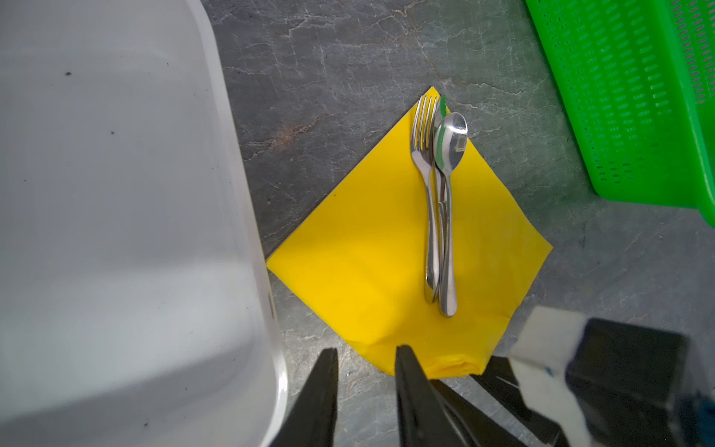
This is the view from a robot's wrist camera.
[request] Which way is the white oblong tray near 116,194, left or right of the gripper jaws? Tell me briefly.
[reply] Looks like left.
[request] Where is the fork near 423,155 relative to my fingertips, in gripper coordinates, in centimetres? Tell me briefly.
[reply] It's 5.8 cm right, 3.5 cm up and 16.0 cm forward.
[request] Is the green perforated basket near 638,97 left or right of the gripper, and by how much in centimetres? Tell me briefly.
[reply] For the green perforated basket near 638,97: 24.4 cm right.
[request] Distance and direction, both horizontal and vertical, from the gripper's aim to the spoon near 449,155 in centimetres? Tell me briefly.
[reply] I'd say 8.1 cm right and 3.5 cm up.
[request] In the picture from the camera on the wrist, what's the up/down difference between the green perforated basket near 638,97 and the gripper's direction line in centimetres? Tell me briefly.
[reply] Roughly 7.8 cm up.
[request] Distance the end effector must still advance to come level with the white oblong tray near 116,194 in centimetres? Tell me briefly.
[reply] Looks like 8.3 cm.
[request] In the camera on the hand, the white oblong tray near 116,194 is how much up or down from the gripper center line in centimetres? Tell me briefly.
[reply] 3.2 cm up in the wrist view.
